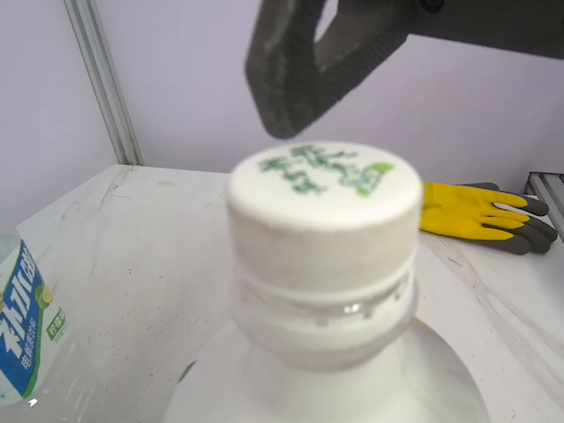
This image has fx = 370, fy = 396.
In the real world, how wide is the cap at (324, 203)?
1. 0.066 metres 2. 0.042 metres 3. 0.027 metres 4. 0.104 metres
3

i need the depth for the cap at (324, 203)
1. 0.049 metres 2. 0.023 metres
1

